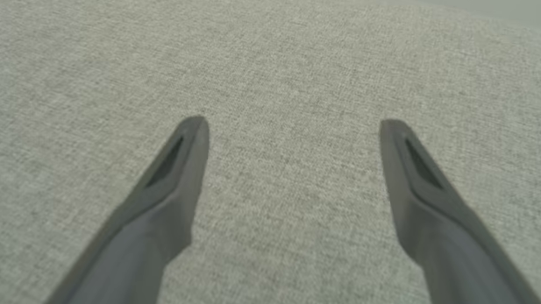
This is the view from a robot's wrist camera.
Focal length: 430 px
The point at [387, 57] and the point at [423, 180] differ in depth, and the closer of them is the point at [423, 180].
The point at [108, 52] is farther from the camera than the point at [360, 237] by 2.4 in.
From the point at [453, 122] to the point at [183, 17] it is 5.7 in.
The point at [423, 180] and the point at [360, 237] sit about 2.2 in from each other.
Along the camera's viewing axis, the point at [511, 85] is 7.8 in out.
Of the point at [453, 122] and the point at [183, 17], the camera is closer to the point at [453, 122].
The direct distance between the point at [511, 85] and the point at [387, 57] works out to 2.3 in.
